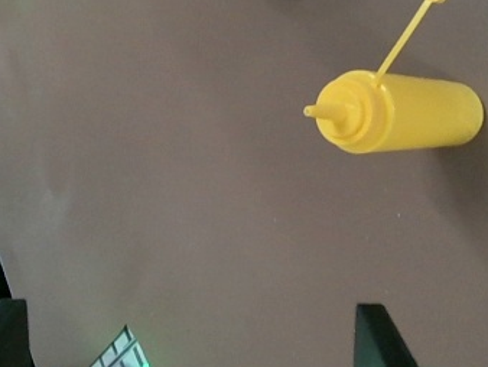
Q: Compute the distance along the gripper's forward axis from the finger tips to the yellow squeeze bottle. Report lengths in centimetres. Roughly is fine.
A: 15cm
Q: How far to the side of the end effector does the yellow squeeze bottle lie (centimetres)? Roughly is fine.
A: Right: 9cm
Q: The yellow squeeze bottle: how far above or below the gripper axis, as the wrist camera sees it (centimetres)? Roughly is fine.
A: Up: 4cm
